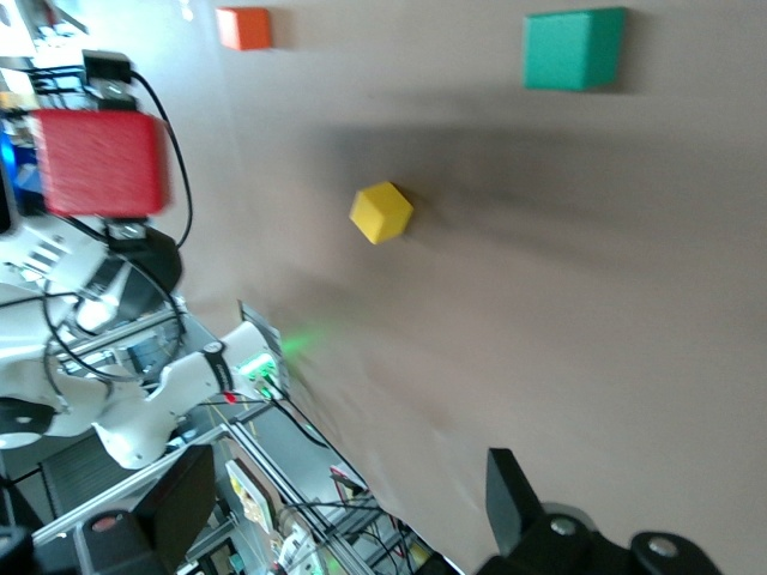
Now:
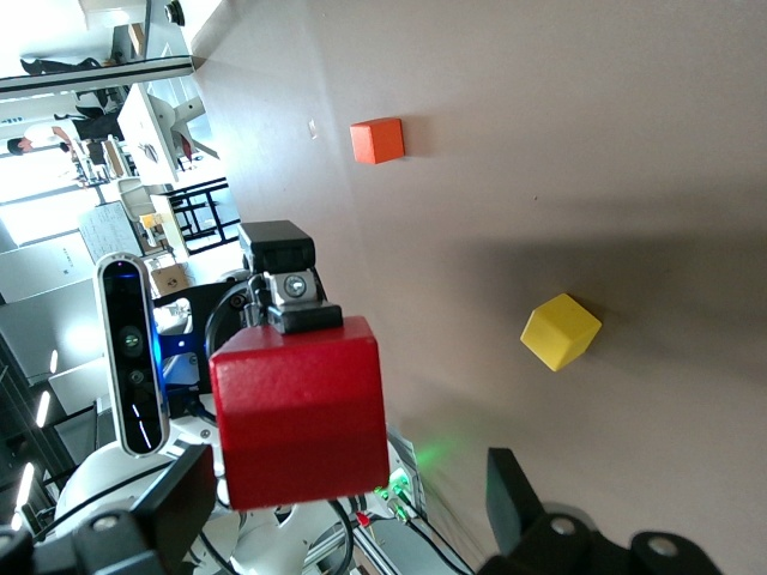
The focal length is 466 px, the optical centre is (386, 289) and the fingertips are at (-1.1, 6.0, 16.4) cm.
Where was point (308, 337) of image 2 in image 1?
[110, 112]
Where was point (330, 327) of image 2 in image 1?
[127, 109]
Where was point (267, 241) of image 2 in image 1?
[95, 57]
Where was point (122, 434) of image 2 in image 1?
out of view
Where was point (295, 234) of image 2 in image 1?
[119, 57]
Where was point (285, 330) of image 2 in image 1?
[97, 109]
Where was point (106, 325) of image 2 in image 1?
out of view
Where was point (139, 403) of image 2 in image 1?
out of view
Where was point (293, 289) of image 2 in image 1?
[112, 92]
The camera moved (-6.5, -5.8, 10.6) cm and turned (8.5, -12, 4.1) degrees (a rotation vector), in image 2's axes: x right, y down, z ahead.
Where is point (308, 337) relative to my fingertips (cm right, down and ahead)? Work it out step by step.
In image 1: (110, 112)
Lens distortion: small
Without the rotation = (110, 112) rotated by (-8.5, 12, -4.1) degrees = (229, 214)
Shift in y = 214 - 337 = -123 px
Pixels from centre = 214 - 289 = -75 px
Depth = (focal length * move down - pixels from centre * move ahead) / shift = (466 * (-5.8) - (-75) * 10.6) / (-123) = (-2702.8 - (-795)) / (-123) = -1907.8 / (-123) = 15.5 cm
Right of the camera = (x - centre x) * depth / focal length = (308 - 386) * 15.5 / 466 = -2.6 cm
Down from the camera = (y - centre y) * depth / focal length = (337 - 289) * 15.5 / 466 = 1.6 cm
Offset = (right, down, depth) - fingertips = (-2.6, 1.6, 15.5) - (-1.1, 6.0, 16.4) = (-1.5, -4.4, -0.9) cm
Between the fingers? no
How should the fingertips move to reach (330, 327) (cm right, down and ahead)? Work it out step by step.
In image 1: (127, 109)
Lens distortion: small
Without the rotation = (127, 109) rotated by (-8.5, 12, -4.1) degrees = (242, 210)
Shift in y = 210 - 327 = -117 px
Pixels from centre = 210 - 289 = -79 px
Depth = (focal length * move down - pixels from centre * move ahead) / shift = (466 * (-5.8) - (-79) * 10.6) / (-117) = (-2702.8 - (-837.4)) / (-117) = -1865.4 / (-117) = 15.9 cm
Right of the camera = (x - centre x) * depth / focal length = (330 - 386) * 15.9 / 466 = -1.9 cm
Down from the camera = (y - centre y) * depth / focal length = (327 - 289) * 15.9 / 466 = 1.3 cm
Offset = (right, down, depth) - fingertips = (-1.9, 1.3, 15.9) - (-1.1, 6.0, 16.4) = (-0.8, -4.7, -0.5) cm
Between the fingers? no
